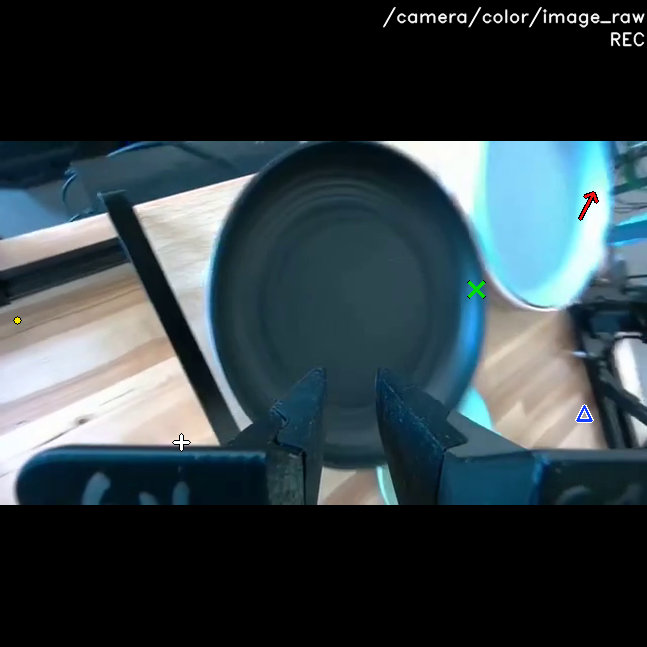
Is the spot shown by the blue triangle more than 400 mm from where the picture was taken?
yes

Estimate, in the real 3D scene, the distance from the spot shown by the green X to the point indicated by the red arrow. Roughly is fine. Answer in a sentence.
The distance of the spot shown by the green X from the point indicated by the red arrow is about 204 mm.

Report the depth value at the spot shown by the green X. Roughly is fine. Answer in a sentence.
Along the camera's viewing axis, the spot shown by the green X is 225 mm out.

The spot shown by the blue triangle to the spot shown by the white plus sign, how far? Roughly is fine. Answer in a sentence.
In the real scene, the spot shown by the blue triangle and the spot shown by the white plus sign are separated by 741 mm, point to point.

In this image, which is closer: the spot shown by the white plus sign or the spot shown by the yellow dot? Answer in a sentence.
Between the spot shown by the white plus sign and the spot shown by the yellow dot, the one closer to the camera is the spot shown by the yellow dot.

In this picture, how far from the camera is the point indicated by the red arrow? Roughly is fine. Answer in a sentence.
The estimated depth of the point indicated by the red arrow from the camera is 312 mm.

